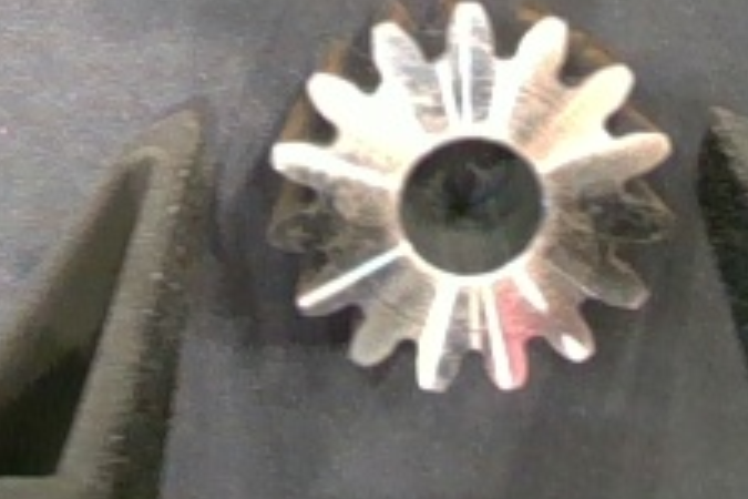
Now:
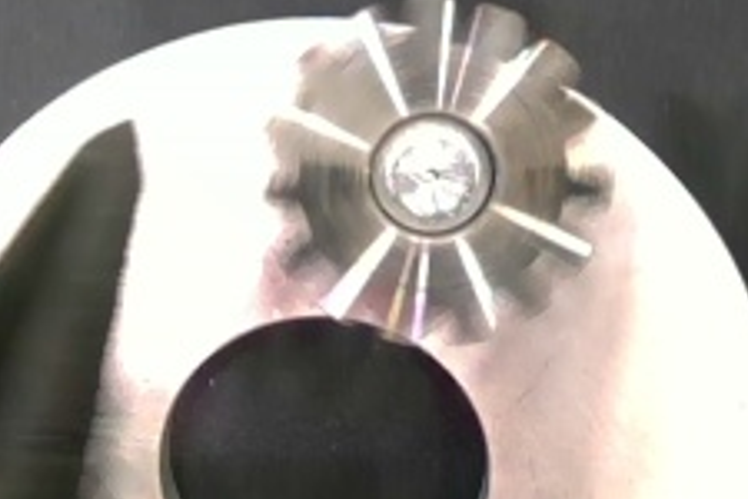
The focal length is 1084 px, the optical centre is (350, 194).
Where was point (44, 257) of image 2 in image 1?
on the gripper
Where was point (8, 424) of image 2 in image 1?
on the gripper
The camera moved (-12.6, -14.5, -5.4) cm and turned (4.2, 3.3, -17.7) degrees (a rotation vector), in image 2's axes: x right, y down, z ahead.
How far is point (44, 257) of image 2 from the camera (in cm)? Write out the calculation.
Match in image 1: it moves with the camera, so can't triangulate
Depth by eye ~ 10.0 cm
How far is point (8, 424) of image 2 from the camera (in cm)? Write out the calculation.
Match in image 1: it moves with the camera, so can't triangulate
Depth by eye ~ 8.2 cm
